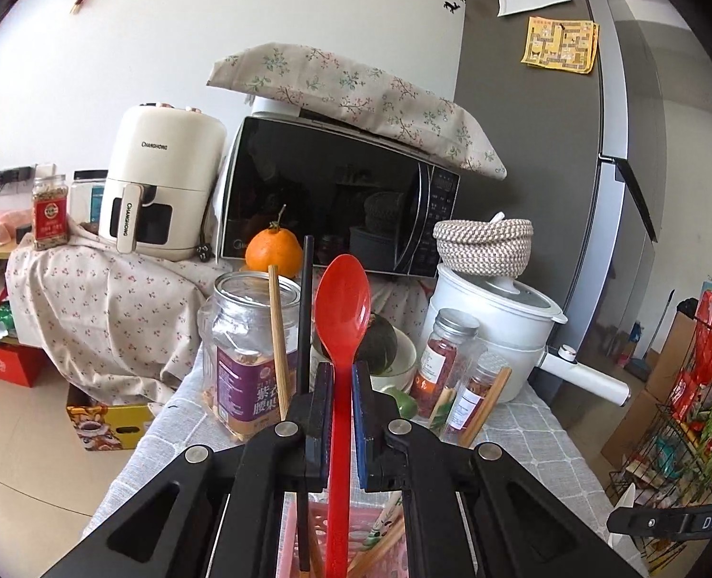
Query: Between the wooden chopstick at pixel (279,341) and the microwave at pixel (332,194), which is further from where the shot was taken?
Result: the microwave
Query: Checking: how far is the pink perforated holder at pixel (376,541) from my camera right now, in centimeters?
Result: 12.8 centimeters
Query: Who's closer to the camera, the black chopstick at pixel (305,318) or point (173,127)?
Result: the black chopstick at pixel (305,318)
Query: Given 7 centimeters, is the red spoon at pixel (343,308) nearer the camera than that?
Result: no
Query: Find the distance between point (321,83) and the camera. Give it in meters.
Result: 0.388 meters
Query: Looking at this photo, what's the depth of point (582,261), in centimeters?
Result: 47.5 centimeters
